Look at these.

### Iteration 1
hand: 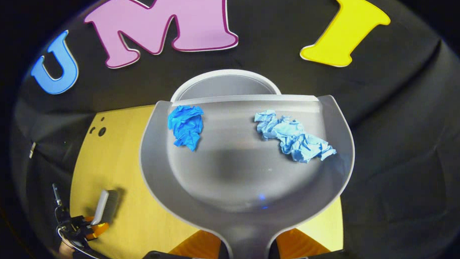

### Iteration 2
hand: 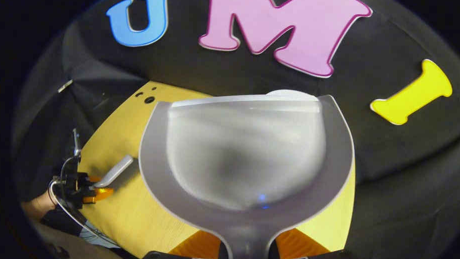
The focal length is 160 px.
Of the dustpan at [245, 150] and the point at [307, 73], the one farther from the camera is the point at [307, 73].
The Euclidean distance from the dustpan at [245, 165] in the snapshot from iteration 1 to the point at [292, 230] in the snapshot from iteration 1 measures 8.9 centimeters.
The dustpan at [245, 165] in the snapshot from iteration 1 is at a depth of 16.4 centimeters.
